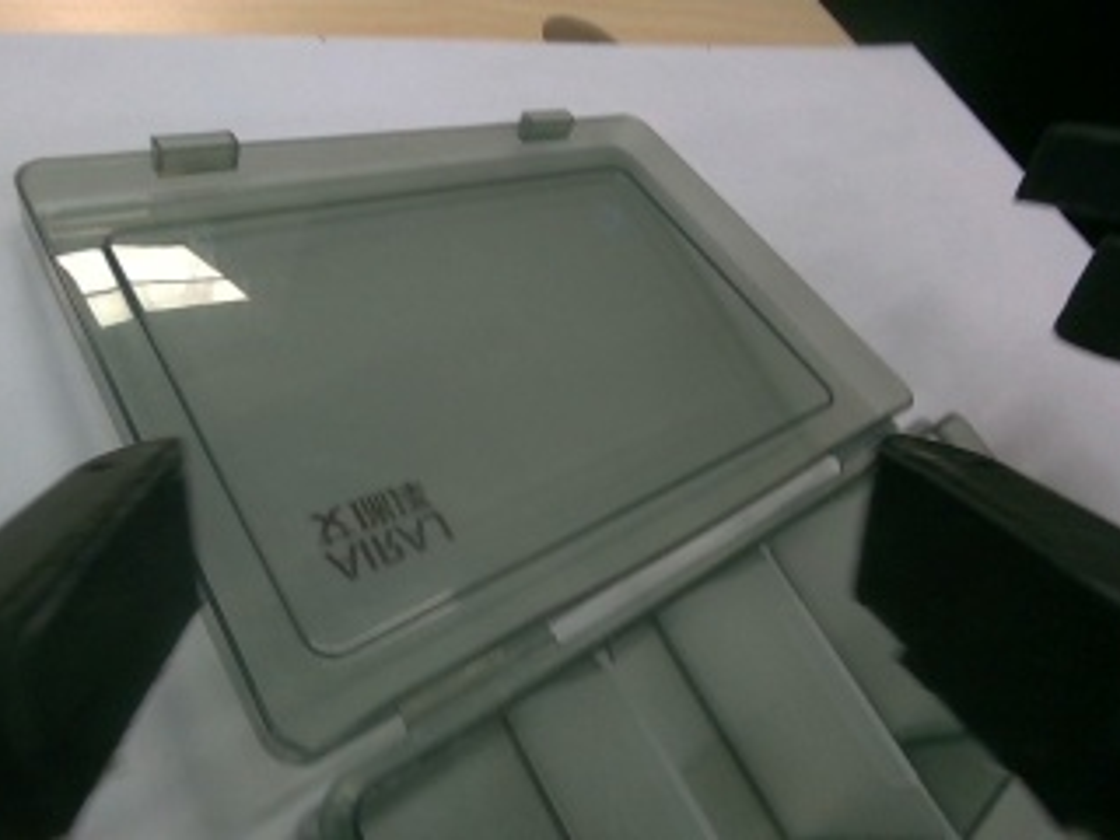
How far is the small dark label from where the picture was taken? Give it in cm. Number only. -> 16.6
Quick check: the small dark label wider than 3 cm? (Y/N) -> N
What's the depth of the lid in this frame? Give it in cm. Number only. -> 20.1
In the actual world, the small dark label seen at [386, 526] is how far from the lid seen at [484, 358]? Give it in cm. Number only. -> 5.7
Quick question, how long is the small dark label? Give it in cm. Number only. -> 2.7
